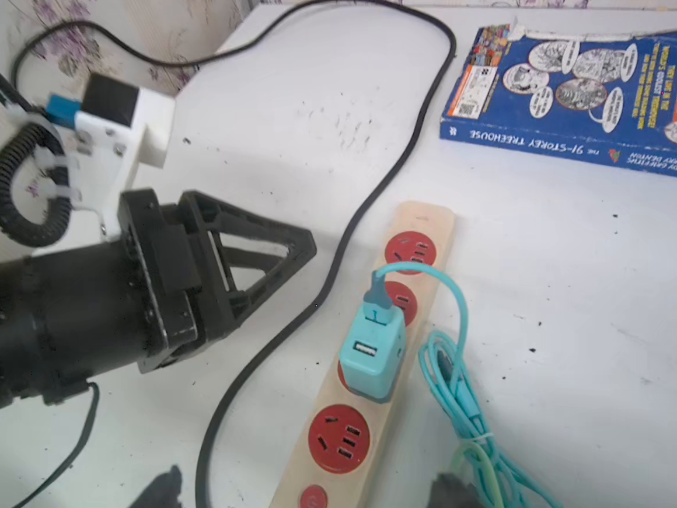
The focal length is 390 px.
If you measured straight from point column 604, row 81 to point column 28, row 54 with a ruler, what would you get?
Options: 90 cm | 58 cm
58 cm
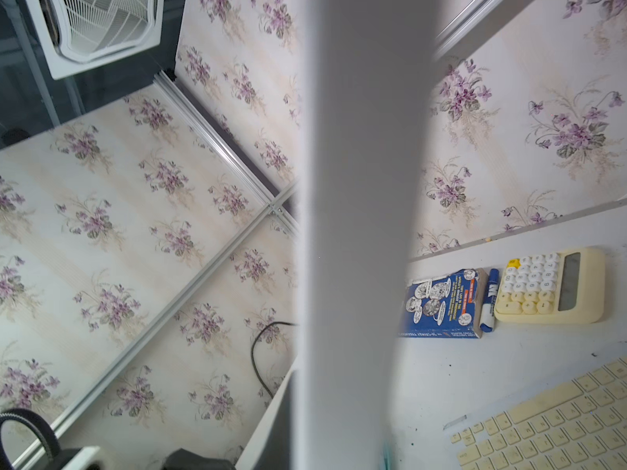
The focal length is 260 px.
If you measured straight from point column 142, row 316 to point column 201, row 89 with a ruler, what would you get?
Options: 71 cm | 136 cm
71 cm
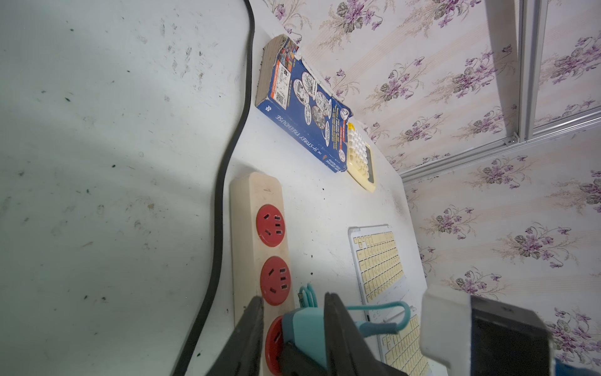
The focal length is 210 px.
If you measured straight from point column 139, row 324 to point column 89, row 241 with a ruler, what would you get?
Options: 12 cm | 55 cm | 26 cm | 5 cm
5 cm
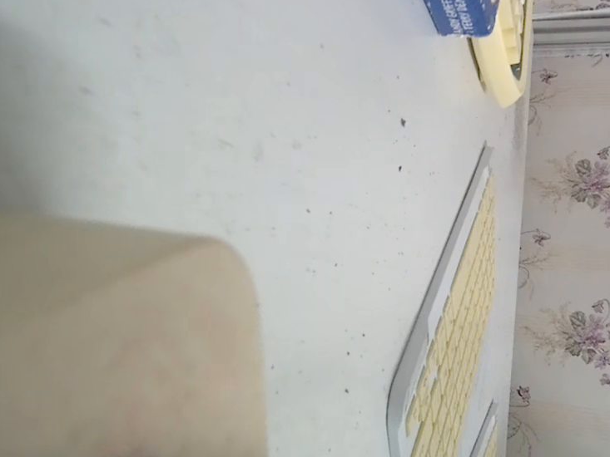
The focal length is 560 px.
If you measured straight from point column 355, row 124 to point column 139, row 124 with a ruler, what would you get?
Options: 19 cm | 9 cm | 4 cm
9 cm
